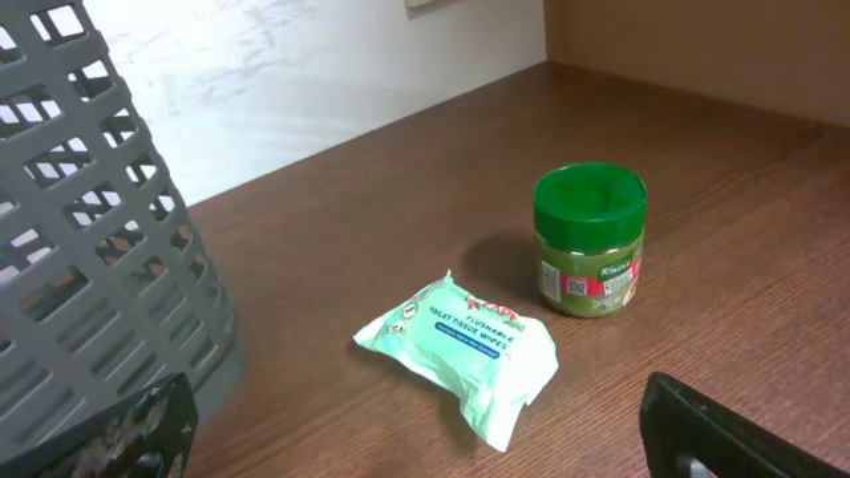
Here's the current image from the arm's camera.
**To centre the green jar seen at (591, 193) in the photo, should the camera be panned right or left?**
right

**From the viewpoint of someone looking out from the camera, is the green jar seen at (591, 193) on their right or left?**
right

